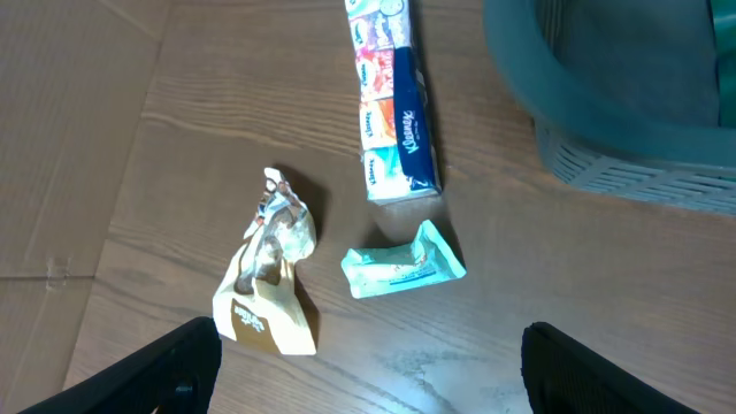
How far apart are the fingertips and the teal packet?
A: 602 millimetres
B: 1283 millimetres
C: 282 millimetres
D: 132 millimetres
C
